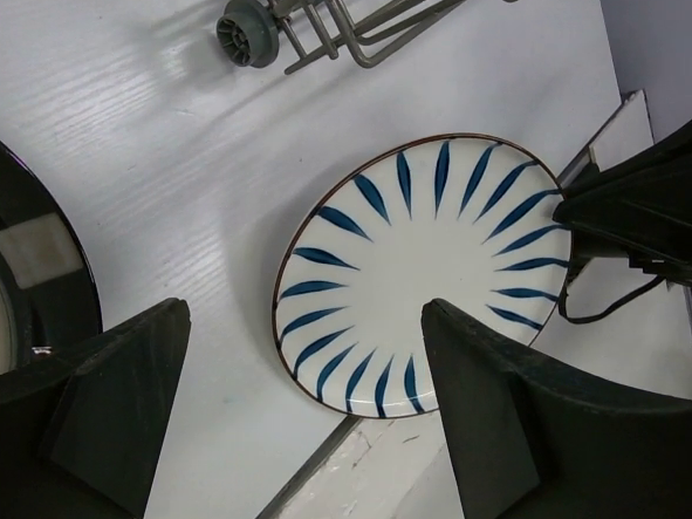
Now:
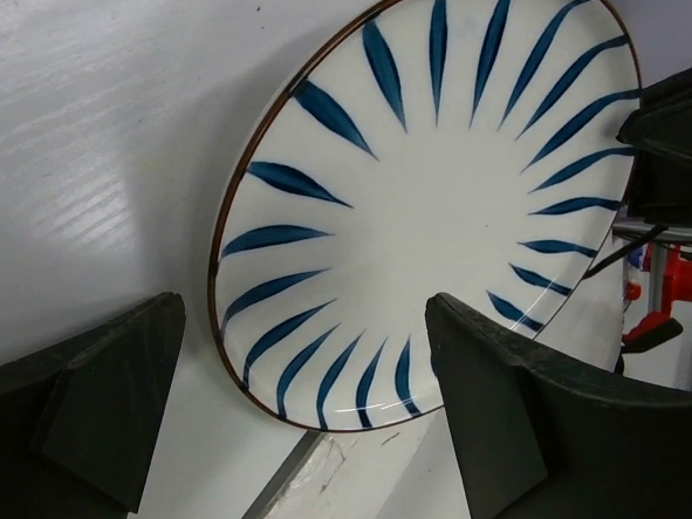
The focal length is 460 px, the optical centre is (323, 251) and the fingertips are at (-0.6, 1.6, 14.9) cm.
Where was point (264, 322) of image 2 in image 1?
[306, 338]
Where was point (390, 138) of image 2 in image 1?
[380, 229]
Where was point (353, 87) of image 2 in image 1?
[352, 205]
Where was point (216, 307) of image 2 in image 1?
[276, 328]
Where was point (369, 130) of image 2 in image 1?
[365, 226]
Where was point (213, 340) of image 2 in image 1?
[275, 347]
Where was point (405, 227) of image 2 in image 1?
[395, 282]
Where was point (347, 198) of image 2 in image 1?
[355, 264]
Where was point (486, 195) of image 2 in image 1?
[453, 259]
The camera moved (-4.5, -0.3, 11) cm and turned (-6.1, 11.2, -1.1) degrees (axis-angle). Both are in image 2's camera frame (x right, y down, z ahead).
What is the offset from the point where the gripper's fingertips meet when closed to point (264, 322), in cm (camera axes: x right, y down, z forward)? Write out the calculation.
Match in image 1: (306, 338)
Lens distortion: small
Corrected for the turn = (306, 338) rotated by (6.1, -11.2, 1.1) degrees = (214, 288)
Disparity in x = 214 - 264 = -50 px
Pixels from centre = 214 - 323 = -109 px
Depth = (focal length * move right - pixels from centre * move ahead) / disparity = (460 * (-4.5) - (-109) * 11) / (-50) = (-2070 - (-1199)) / (-50) = -871 / (-50) = 17.4 cm
Right of the camera = (x - centre x) * depth / focal length = (264 - 323) * 17.4 / 460 = -2.2 cm
Down from the camera = (y - centre y) * depth / focal length = (322 - 251) * 17.4 / 460 = 2.7 cm
Offset = (right, down, depth) - fingertips = (-2.2, 2.7, 17.4) - (-0.6, 1.6, 14.9) = (-1.6, 1.1, 2.5) cm
Is that point where the fingertips would close? no
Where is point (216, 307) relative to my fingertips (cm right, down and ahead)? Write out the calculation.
Match in image 1: (276, 328)
Lens distortion: small
Corrected for the turn = (276, 328) rotated by (6.1, -11.2, 1.1) degrees = (182, 278)
Disparity in x = 182 - 216 = -34 px
Pixels from centre = 182 - 323 = -141 px
Depth = (focal length * move right - pixels from centre * move ahead) / disparity = (460 * (-4.5) - (-141) * 11) / (-34) = (-2070 - (-1551)) / (-34) = -519 / (-34) = 15.3 cm
Right of the camera = (x - centre x) * depth / focal length = (216 - 323) * 15.3 / 460 = -3.6 cm
Down from the camera = (y - centre y) * depth / focal length = (307 - 251) * 15.3 / 460 = 1.9 cm
Offset = (right, down, depth) - fingertips = (-3.6, 1.9, 15.3) - (-0.6, 1.6, 14.9) = (-3.0, 0.3, 0.4) cm
Is that point where the fingertips would close? maybe
